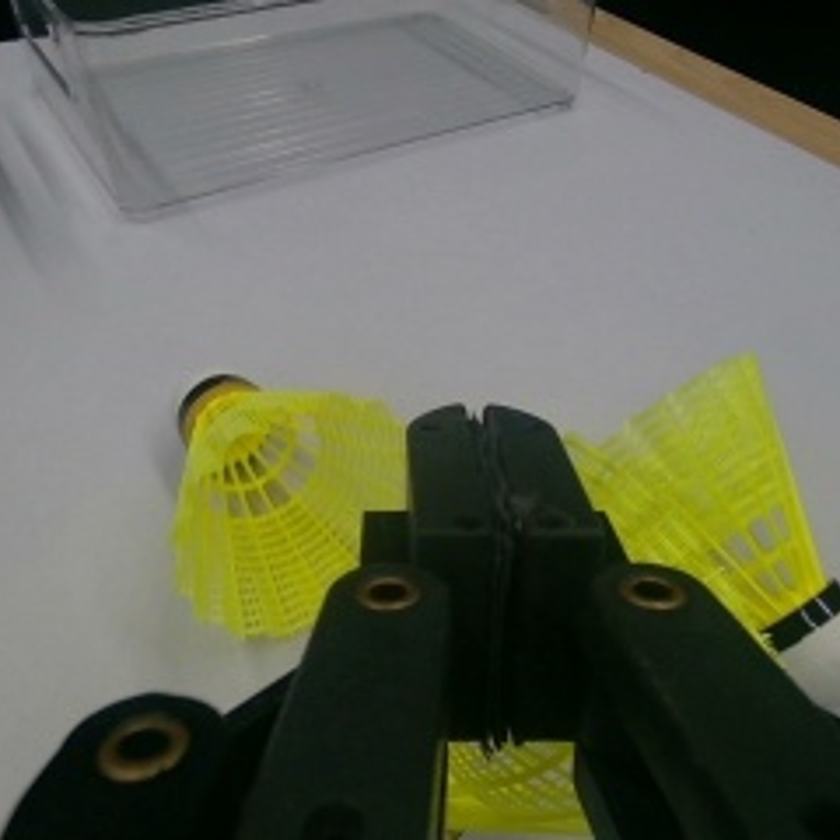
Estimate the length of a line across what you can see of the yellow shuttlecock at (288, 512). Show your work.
Actual size ~ 6.1 cm
Endpoints: (281, 634), (296, 393)
Size in pixels = sqrt((296 - 281)**2 + (634 - 393)**2) = 241 px
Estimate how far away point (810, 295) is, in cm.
30.7
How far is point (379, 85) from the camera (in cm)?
41.7
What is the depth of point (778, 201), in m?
0.358
